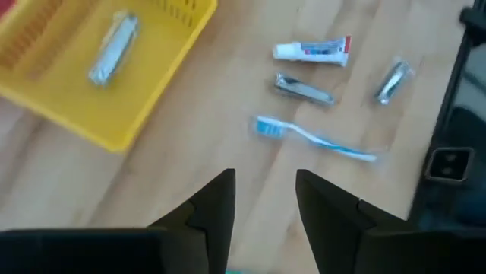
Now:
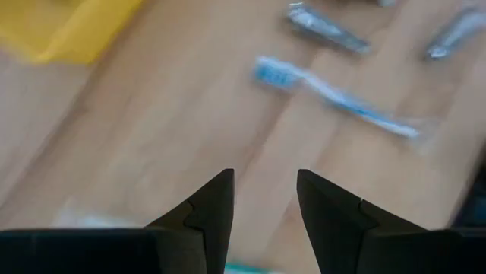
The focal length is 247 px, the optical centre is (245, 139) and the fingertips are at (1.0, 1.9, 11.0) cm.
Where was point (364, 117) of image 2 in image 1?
[337, 152]
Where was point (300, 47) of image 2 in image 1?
[284, 105]
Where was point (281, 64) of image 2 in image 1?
[272, 118]
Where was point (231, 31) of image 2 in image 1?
[233, 98]
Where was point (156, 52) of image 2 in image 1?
[180, 122]
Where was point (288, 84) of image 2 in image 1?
[280, 133]
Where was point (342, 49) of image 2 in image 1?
[315, 102]
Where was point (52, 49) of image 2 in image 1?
[127, 139]
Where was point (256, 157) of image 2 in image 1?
[260, 192]
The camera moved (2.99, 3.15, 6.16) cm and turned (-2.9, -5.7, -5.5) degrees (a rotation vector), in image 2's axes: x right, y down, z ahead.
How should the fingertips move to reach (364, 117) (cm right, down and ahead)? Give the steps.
In image 1: (337, 152)
Lens distortion: small
Without the rotation = (337, 152) rotated by (2.9, 5.7, 5.5) degrees = (365, 150)
Parallax in y = 150 - 117 = 33 px
Pixels from centre = 150 - 139 = 11 px
Depth = (focal length * move down - pixels from centre * move ahead) / parallax = (247 * 3.15 - 11 * 6.16) / 33 = (778.05 - 67.76) / 33 = 710.29 / 33 = 21.5 cm
Right of the camera = (x - centre x) * depth / focal length = (364 - 245) * 21.5 / 247 = 10.4 cm
Down from the camera = (y - centre y) * depth / focal length = (117 - 139) * 21.5 / 247 = -1.9 cm
Offset = (right, down, depth) - fingertips = (10.4, -1.9, 21.5) - (1.0, 1.9, 11.0) = (9.4, -3.8, 10.5) cm
Would closing now pinch that exact spot? no
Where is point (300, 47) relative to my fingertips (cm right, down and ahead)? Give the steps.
In image 1: (284, 105)
Lens distortion: small
Without the rotation = (284, 105) rotated by (2.9, 5.7, 5.5) degrees = (314, 97)
Parallax in y = 97 - 47 = 50 px
Pixels from centre = 97 - 139 = -42 px
Depth = (focal length * move down - pixels from centre * move ahead) / parallax = (247 * 3.15 - (-42) * 6.16) / 50 = (778.05 - (-258.72)) / 50 = 1036.77 / 50 = 20.7 cm
Right of the camera = (x - centre x) * depth / focal length = (300 - 245) * 20.7 / 247 = 4.6 cm
Down from the camera = (y - centre y) * depth / focal length = (47 - 139) * 20.7 / 247 = -7.7 cm
Offset = (right, down, depth) - fingertips = (4.6, -7.7, 20.7) - (1.0, 1.9, 11.0) = (3.6, -9.6, 9.7) cm
Would closing now pinch that exact spot? no
